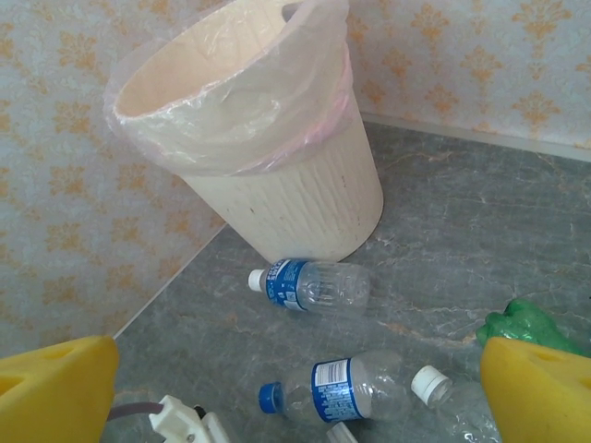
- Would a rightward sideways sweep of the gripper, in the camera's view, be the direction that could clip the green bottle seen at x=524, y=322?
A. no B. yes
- B.
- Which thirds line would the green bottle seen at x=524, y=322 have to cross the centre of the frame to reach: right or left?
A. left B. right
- A.
